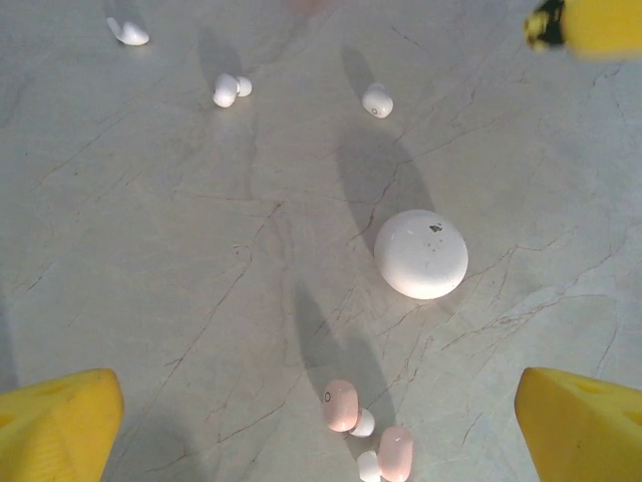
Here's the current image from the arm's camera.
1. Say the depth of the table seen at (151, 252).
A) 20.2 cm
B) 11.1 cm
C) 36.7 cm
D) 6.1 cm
A
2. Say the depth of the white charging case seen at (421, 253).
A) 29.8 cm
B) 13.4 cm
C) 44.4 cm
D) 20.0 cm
D
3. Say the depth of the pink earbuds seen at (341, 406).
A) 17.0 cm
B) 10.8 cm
A
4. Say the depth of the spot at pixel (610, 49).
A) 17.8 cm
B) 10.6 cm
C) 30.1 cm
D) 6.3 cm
B
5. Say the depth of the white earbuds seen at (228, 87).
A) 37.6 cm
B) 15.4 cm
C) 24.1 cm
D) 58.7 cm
C
